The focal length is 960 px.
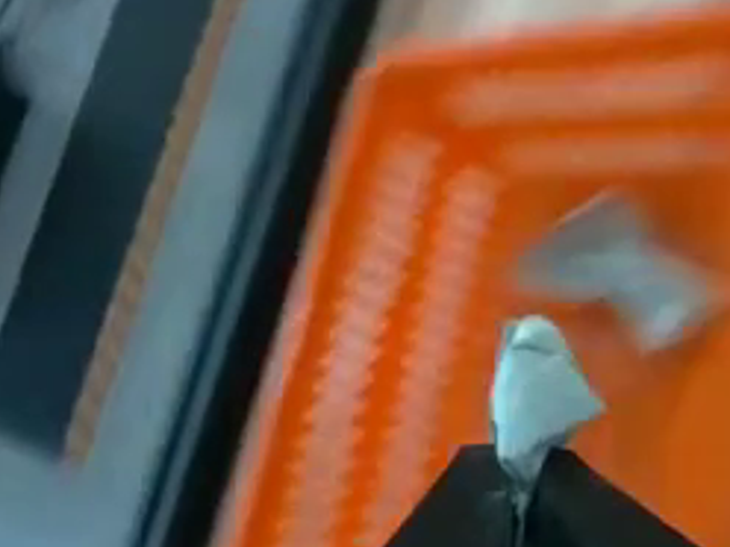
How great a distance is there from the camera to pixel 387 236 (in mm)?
247

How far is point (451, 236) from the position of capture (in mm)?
259

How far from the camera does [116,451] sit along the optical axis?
179.3 centimetres

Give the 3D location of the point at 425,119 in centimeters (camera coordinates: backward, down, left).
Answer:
(-24.7, -3.9, -1.6)

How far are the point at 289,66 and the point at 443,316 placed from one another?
0.393 feet

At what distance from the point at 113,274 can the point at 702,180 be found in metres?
1.85

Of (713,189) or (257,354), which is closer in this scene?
(713,189)

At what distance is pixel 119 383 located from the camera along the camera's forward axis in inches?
72.86

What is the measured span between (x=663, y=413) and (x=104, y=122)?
83.43 inches

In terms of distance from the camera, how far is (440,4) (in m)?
0.32

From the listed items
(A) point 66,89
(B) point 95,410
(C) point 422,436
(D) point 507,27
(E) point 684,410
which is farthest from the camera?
(A) point 66,89

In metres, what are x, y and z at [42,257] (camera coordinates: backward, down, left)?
(-2.196, -0.033, 0.717)

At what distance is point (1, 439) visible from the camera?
6.803ft

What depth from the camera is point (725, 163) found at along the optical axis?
0.22m

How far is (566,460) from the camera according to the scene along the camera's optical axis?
10.1 cm

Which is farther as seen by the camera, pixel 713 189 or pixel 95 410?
pixel 95 410

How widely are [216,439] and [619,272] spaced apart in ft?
0.48

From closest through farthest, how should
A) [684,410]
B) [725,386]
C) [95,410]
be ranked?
[725,386] → [684,410] → [95,410]

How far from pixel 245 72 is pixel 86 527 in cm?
91.3

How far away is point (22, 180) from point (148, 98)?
1.580 feet

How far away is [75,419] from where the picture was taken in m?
1.91

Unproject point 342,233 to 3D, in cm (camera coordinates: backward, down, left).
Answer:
(-23.9, -1.0, 0.5)

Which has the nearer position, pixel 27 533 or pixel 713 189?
pixel 713 189
